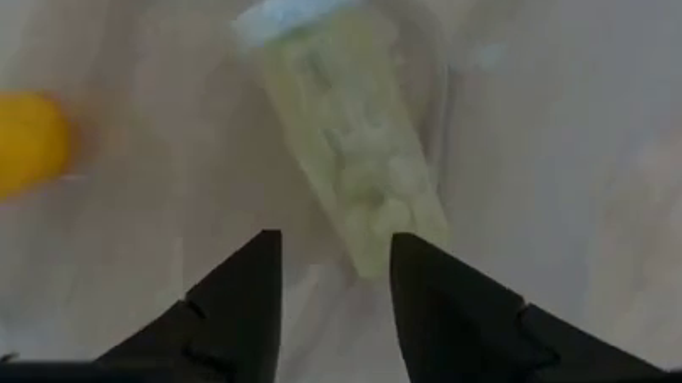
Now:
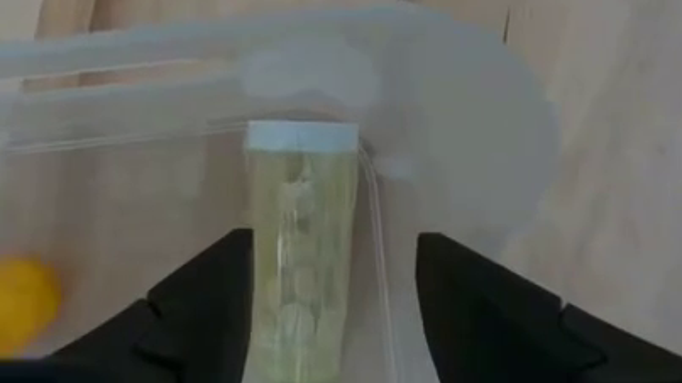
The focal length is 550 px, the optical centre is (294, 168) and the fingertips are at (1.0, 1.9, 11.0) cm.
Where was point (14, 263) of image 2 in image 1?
[30, 96]
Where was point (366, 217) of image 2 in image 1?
[433, 116]
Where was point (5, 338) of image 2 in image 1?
[5, 172]
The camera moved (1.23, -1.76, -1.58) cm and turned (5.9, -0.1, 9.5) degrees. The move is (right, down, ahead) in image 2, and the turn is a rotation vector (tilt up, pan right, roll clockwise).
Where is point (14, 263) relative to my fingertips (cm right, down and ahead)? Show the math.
In image 1: (30, 96)
Lens distortion: small
Corrected for the turn = (30, 96) rotated by (-5.9, 0.1, -9.5) degrees = (29, 197)
Shift in y = 197 − 263 = -66 px
Pixels from centre = 197 − 168 = 29 px
Depth = (focal length × move down − pixels from centre × move ahead) / shift = (550 × (-1.76) − 29 × (-1.58)) / (-66) = (-968 − (-45.82)) / (-66) = -922.18 / (-66) = 14.0 cm
Right of the camera = (x − centre x) × depth / focal length = (14 − 294) × 14.0 / 550 = -7.1 cm
Down from the camera = (y − centre y) × depth / focal length = (263 − 168) × 14.0 / 550 = 2.4 cm
Offset = (right, down, depth) − fingertips = (-7.1, 2.4, 14.0) − (1.0, 1.9, 11.0) = (-8.1, 0.5, 3.0) cm
Between the fingers? no
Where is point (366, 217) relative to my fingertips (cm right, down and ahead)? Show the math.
In image 1: (433, 116)
Lens distortion: small
Corrected for the turn = (433, 116) rotated by (-5.9, 0.1, -9.5) degrees = (427, 150)
Shift in y = 150 − 217 = -67 px
Pixels from centre = 150 − 168 = -18 px
Depth = (focal length × move down − pixels from centre × move ahead) / shift = (550 × (-1.76) − (-18) × (-1.58)) / (-67) = (-968 − 28.44) / (-67) = -996.44 / (-67) = 14.9 cm
Right of the camera = (x − centre x) × depth / focal length = (366 − 294) × 14.9 / 550 = 2.0 cm
Down from the camera = (y − centre y) × depth / focal length = (217 − 168) × 14.9 / 550 = 1.3 cm
Offset = (right, down, depth) − fingertips = (2.0, 1.3, 14.9) − (1.0, 1.9, 11.0) = (1.0, -0.6, 3.9) cm
Between the fingers? no
